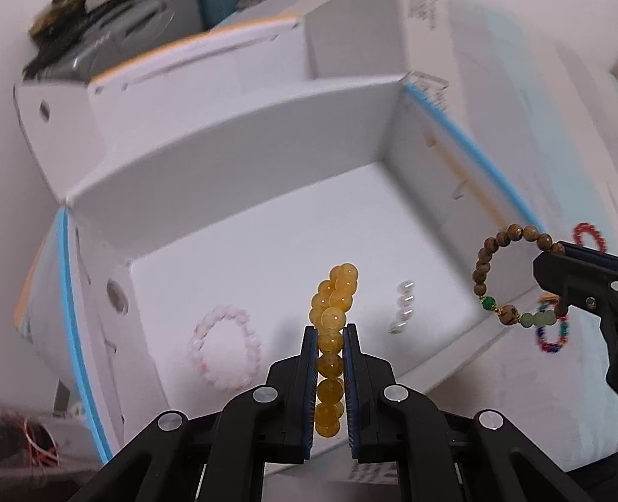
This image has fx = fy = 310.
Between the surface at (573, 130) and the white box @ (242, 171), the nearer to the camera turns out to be the white box @ (242, 171).
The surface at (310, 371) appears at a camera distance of 9.0 centimeters.
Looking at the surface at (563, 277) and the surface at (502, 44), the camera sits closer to the surface at (563, 277).
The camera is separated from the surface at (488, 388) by 23.8 centimeters.
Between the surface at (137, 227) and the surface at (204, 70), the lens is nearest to the surface at (137, 227).
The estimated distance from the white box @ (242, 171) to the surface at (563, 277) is 26.2 centimeters.
